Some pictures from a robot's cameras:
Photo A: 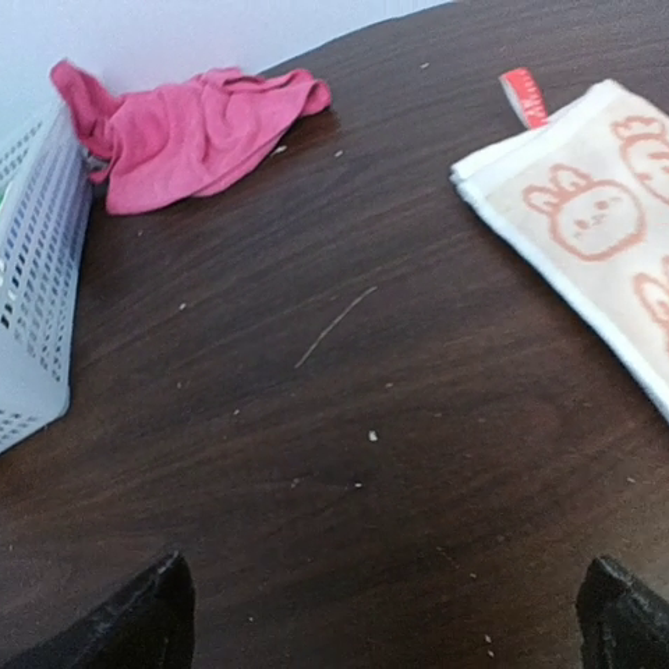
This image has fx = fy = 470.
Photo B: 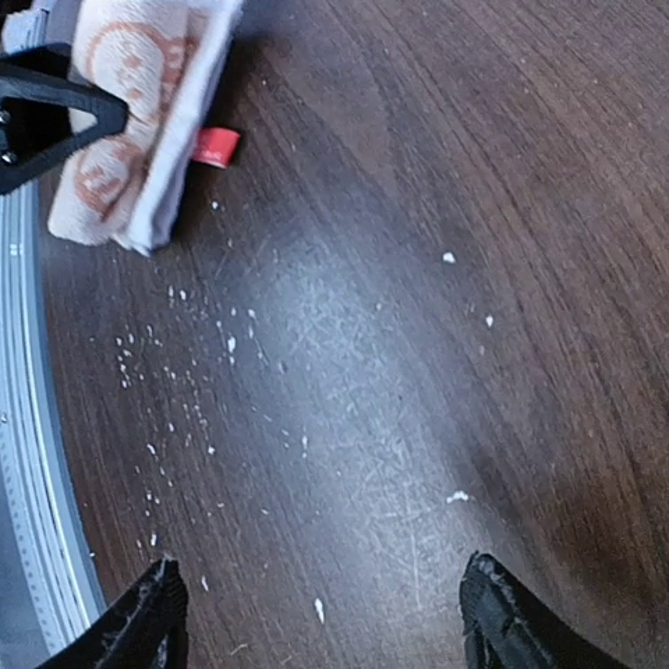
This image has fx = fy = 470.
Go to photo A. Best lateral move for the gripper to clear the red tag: left.
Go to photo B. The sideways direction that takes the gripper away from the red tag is right.
